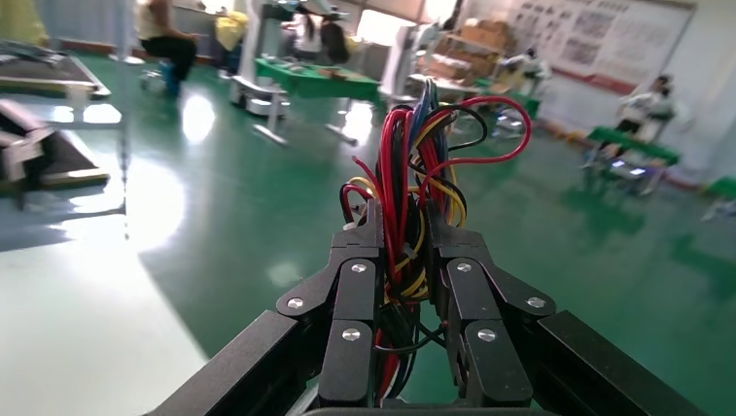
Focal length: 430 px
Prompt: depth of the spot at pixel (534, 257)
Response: About 3.29 m

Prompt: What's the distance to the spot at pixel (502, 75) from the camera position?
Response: About 7.62 m

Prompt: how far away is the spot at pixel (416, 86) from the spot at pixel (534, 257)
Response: About 4.48 m

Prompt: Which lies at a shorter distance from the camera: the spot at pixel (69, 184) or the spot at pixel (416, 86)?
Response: The spot at pixel (69, 184)

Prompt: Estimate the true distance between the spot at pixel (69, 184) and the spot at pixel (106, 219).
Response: About 0.19 m

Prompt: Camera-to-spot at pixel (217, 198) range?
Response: About 2.79 m

